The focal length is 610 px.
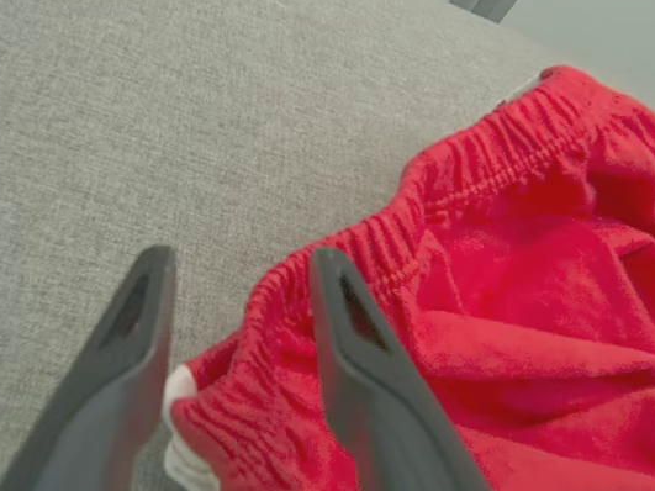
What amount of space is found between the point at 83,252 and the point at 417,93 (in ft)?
0.58

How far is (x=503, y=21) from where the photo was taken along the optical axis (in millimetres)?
734

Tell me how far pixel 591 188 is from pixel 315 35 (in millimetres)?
141

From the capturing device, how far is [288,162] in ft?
0.68

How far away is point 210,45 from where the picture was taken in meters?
0.23

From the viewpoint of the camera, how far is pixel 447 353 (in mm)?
135

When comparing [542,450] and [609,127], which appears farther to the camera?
[609,127]

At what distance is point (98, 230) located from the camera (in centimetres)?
15.6

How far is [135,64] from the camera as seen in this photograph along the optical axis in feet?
0.66

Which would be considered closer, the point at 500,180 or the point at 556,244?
the point at 500,180

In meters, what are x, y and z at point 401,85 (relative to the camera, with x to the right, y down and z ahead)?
(0.032, -0.071, 0.275)

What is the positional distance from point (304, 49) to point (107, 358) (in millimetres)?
208

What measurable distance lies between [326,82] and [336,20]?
0.06m

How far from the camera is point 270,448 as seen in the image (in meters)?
0.11

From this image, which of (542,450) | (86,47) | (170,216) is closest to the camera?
(542,450)

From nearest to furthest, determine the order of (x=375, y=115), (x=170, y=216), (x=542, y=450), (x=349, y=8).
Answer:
(x=542, y=450)
(x=170, y=216)
(x=375, y=115)
(x=349, y=8)

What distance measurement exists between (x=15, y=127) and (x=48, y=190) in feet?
0.08

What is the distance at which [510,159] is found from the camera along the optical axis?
0.16m

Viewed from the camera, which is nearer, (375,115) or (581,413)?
(581,413)

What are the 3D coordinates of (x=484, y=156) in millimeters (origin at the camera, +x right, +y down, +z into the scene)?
(38, -22, 158)

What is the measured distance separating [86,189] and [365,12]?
204 millimetres

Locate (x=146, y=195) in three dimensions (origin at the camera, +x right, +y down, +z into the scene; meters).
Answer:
(-0.053, -0.015, 0.171)

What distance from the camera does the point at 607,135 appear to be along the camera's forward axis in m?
0.18
